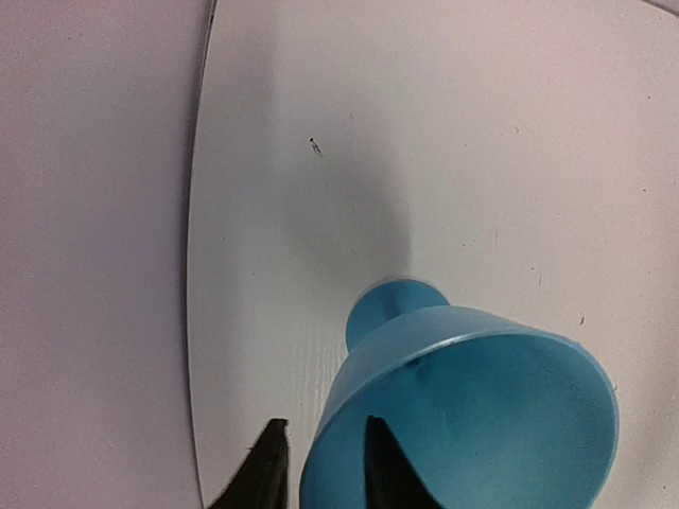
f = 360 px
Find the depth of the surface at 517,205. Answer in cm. 22.6 cm
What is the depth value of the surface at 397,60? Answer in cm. 23.6 cm
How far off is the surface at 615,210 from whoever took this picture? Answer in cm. 21.7 cm
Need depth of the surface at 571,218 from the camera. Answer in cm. 22.2 cm
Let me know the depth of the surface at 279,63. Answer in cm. 24.5 cm
